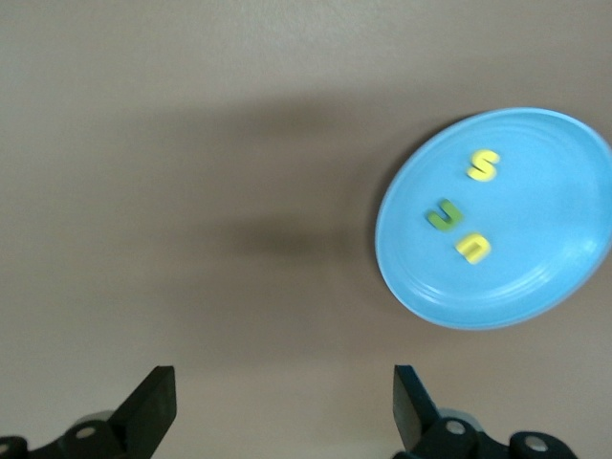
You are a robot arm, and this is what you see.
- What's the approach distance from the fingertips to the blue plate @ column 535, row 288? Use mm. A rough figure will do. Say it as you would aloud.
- one hundred seventy-three millimetres
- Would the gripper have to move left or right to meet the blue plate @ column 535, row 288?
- right
